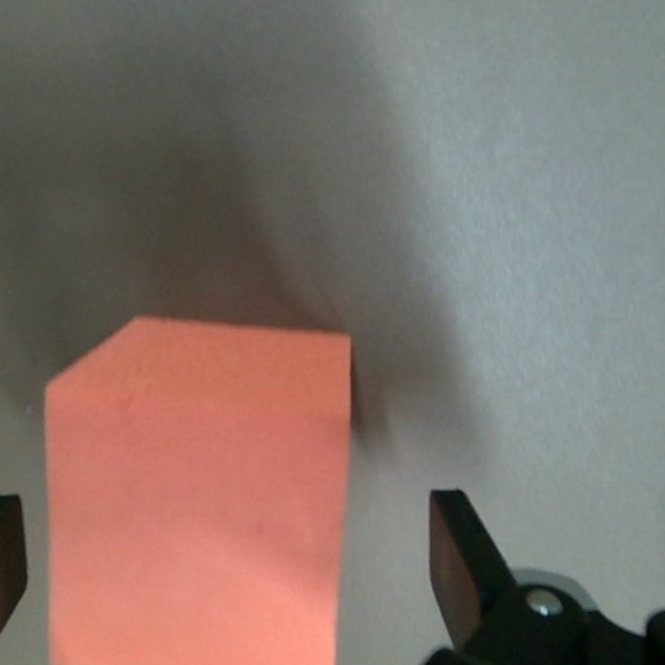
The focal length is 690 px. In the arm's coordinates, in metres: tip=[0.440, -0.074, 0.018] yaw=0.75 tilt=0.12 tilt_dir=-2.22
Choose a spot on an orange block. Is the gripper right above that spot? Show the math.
Orange block: at (196, 491)
Spot straight below the gripper: (228, 504)
Gap right in the picture ≈ 0.001 m
Gap up in the picture ≈ 0.021 m
Picture right, in the arm's axes = (cos(yaw), sin(yaw)) = (cos(0.75), sin(0.75)) = (0.732, 0.682)
Picture up, in the arm's axes = (-sin(yaw), cos(yaw)) = (-0.682, 0.732)
Move = gap right * picture right + gap up * picture up = 0.001 * (0.732, 0.682) + 0.021 * (-0.682, 0.732) = (-0.014, 0.016) m
New position = tip + move = (0.440, -0.074) + (-0.014, 0.016) = (0.426, -0.058) m
Length of the move = sqrt((-0.014)^2 + 0.016^2) = 0.021 m
Lined up (within 0.02 m)? 0.021 >= 0.02, so no
